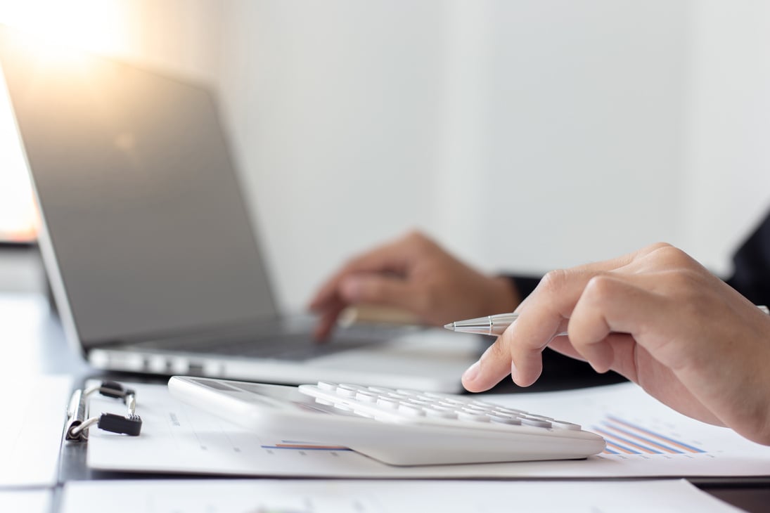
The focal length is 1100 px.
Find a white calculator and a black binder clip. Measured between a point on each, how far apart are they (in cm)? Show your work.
White calculator: pixel (390, 422), depth ≈ 37.5 cm
Black binder clip: pixel (105, 418), depth ≈ 39.4 cm
Difference in the image plane ≈ 10.3 cm
Depth difference = 39.4 - 37.5 = 1.9 cm
Straight-line distance = sqrt(difference in the image plane^2 + depth difference^2) = sqrt(10.3^2 + 1.9^2) = 10.5 cm
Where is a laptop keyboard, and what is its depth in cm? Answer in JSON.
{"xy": [273, 343], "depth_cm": 67.2}
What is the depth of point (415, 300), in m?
0.79
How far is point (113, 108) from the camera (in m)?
0.69
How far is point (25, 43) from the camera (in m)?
0.62
